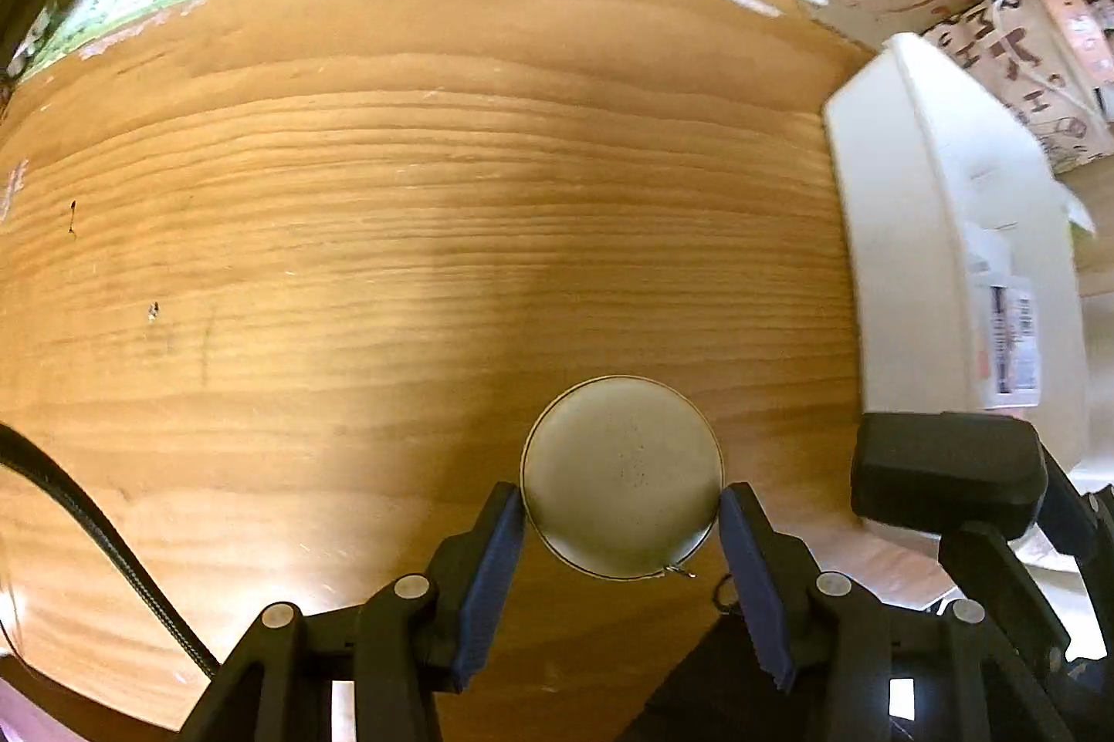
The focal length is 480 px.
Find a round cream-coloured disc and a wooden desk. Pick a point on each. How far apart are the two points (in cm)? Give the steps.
Round cream-coloured disc: at (621, 477), depth ≈ 11.7 cm
Wooden desk: at (385, 242), depth ≈ 17.5 cm
Gap in the image plane ≈ 12.6 cm
Depth gap = 17.5 - 11.7 = 5.8 cm
Straight-line distance = √(gap in the image plane² + depth gap²) = √(12.6² + 5.8²) = 13.9 cm
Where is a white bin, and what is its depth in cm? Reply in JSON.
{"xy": [895, 182], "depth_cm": 21.1}
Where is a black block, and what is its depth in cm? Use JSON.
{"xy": [947, 470], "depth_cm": 10.0}
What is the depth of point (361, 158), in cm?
17.2
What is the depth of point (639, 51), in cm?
22.0
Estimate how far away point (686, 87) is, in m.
0.228
